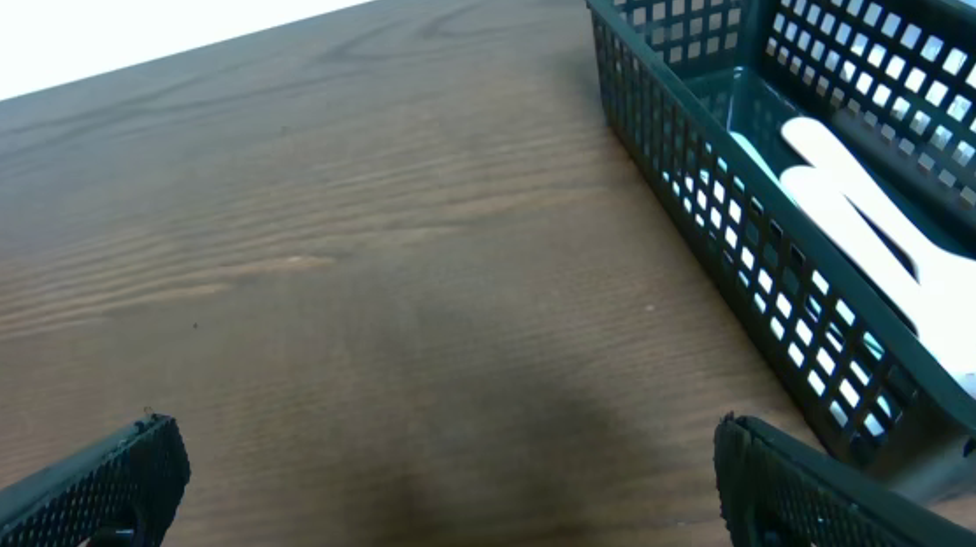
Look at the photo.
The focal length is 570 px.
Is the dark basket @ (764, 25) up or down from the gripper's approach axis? Up.
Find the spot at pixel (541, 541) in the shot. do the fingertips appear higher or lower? Higher.
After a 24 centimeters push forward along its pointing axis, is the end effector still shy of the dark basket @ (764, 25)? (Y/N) Y.
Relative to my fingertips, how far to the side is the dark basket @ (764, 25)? Right 19 centimeters.
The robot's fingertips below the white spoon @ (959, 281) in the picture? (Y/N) Y.
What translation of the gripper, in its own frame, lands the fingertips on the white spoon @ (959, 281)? Right 21 centimeters, down 4 centimeters, forward 13 centimeters.
